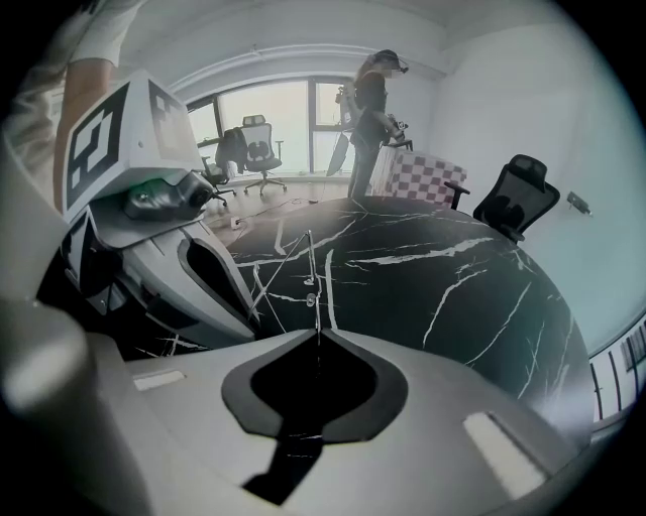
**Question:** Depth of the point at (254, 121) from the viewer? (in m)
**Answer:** Its depth is about 1.924 m.

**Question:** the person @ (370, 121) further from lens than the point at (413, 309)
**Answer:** Yes

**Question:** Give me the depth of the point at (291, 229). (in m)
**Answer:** Approximately 0.264 m.

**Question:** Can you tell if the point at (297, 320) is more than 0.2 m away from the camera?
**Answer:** No

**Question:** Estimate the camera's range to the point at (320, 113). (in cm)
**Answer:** 209.1 cm or so.

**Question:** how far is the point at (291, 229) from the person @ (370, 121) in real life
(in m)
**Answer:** Somewhere around 1.327 m.

